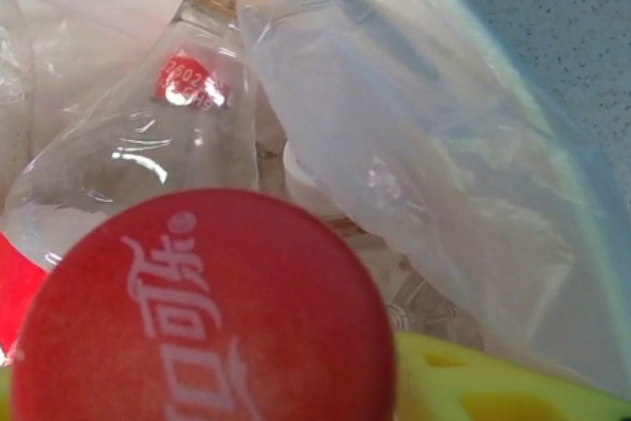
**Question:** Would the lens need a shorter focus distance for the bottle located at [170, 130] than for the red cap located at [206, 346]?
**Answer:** no

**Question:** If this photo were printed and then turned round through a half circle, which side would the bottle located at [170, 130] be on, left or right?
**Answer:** right

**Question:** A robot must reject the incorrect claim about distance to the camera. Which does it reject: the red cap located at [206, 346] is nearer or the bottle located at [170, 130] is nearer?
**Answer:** the bottle is nearer

